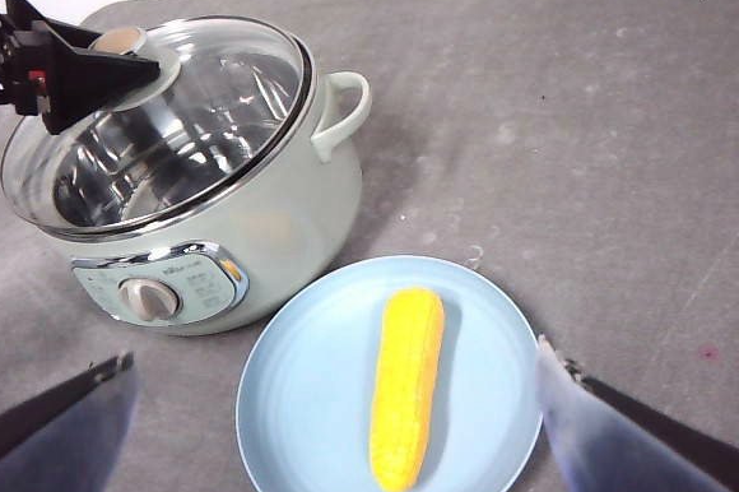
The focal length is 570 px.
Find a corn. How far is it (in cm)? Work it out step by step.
Position in the image: (414, 312)
Opposite edges: (375, 387), (432, 394)
Size in the image = √((432 − 375)² + (394 − 387)²) = 57 px
True size ≈ 3.5 cm
Depth = focal length × true size / size in the image = 570 × 3.5 / 57 = 35.0 cm
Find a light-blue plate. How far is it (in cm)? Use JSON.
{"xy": [307, 380], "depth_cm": 40.6}
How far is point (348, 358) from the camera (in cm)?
40.8
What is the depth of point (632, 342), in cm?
35.7
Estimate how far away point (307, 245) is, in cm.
41.5
